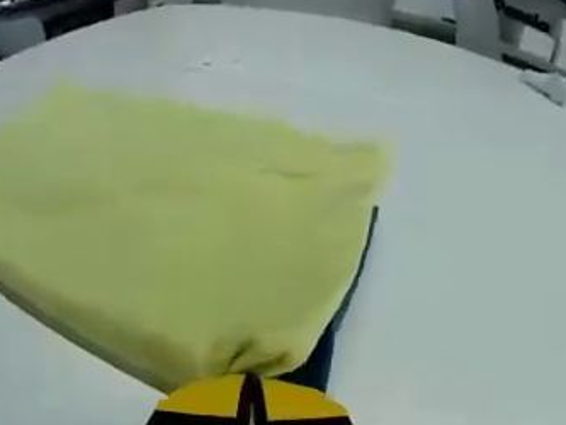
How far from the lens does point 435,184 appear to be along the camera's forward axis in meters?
0.266

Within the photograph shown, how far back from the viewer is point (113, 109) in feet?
0.951

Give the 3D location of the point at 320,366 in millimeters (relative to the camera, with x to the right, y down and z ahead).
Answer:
(16, 61, 134)

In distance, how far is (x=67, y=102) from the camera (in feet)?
1.003

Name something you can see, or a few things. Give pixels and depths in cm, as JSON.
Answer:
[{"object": "garment", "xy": [157, 221], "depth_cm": 17.6}, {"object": "template", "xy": [340, 291], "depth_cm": 15.4}]

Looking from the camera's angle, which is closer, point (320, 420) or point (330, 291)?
point (320, 420)

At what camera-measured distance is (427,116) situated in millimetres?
374

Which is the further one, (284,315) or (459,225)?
(459,225)

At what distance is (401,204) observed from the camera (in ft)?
0.788

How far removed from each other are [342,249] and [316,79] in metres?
0.310

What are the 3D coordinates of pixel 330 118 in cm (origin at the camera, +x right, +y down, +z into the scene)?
(4.7, -9.0, 33.6)

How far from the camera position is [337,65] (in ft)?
1.578

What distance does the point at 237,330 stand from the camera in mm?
133

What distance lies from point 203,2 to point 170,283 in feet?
7.426

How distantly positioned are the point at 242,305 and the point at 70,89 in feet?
1.130

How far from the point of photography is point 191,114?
28.7 centimetres

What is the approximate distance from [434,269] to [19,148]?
316 mm

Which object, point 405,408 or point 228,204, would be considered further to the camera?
point 228,204
